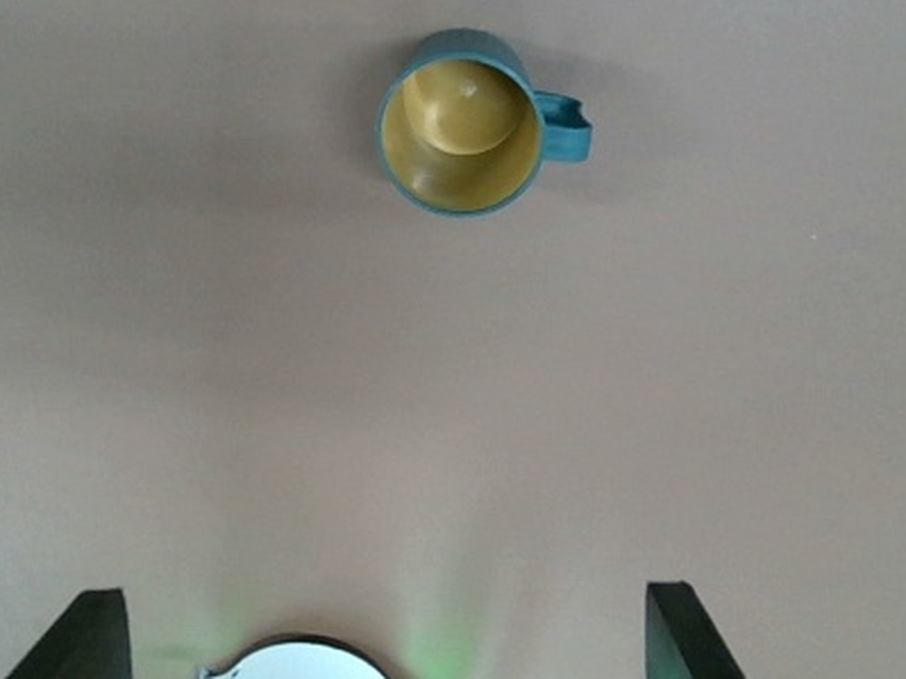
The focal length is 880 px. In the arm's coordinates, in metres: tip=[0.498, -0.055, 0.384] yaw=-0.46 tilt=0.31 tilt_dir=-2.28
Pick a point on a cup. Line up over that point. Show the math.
Cup: at (468, 130)
Spot straight below the gripper: (469, 123)
Offset right in the image ≈ 0.000 m
Offset up in the image ≈ -0.004 m
Image right, in the arm's axes = (cos(yaw), sin(yaw)) = (cos(-0.46), sin(-0.46)) = (0.896, -0.444)
Image up, in the arm's axes = (-sin(yaw), cos(yaw)) = (0.444, 0.896)
Move = offset right × image right + offset up × image up = 0.000 × (0.896, -0.444) + (-0.004) × (0.444, 0.896) = (-0.002, -0.004) m
New position = tip + move = (0.498, -0.055) + (-0.002, -0.004) = (0.496, -0.059) m
Distance to move = √((-0.002)² + (-0.004)²) = 0.004 m
Lined up before the move (within 0.02 m)? 0.004 < 0.02, so yes
